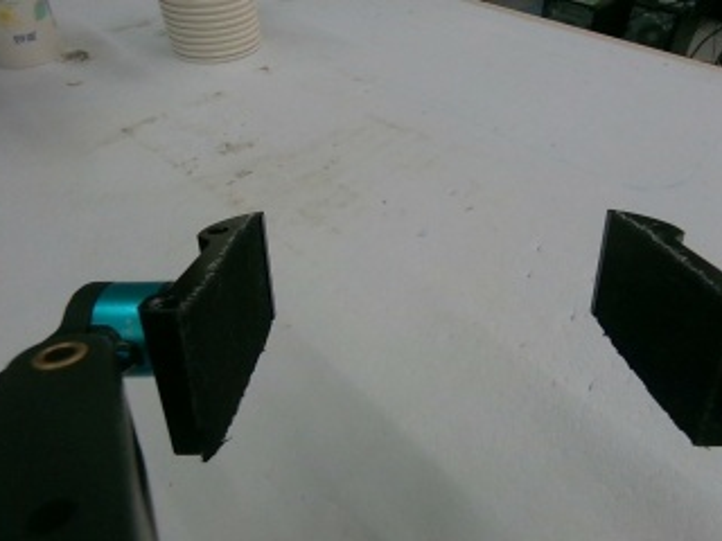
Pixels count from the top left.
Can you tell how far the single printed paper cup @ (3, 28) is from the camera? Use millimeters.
I'd say 374mm.
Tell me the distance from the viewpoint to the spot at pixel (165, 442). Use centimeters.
The spot at pixel (165, 442) sits about 16.8cm away.
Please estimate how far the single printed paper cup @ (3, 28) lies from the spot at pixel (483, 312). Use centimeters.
It's about 40.5cm.
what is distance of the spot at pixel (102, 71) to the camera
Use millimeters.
About 384mm from the camera.
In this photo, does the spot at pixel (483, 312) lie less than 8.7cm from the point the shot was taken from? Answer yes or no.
no
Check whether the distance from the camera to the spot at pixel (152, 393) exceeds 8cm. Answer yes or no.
yes
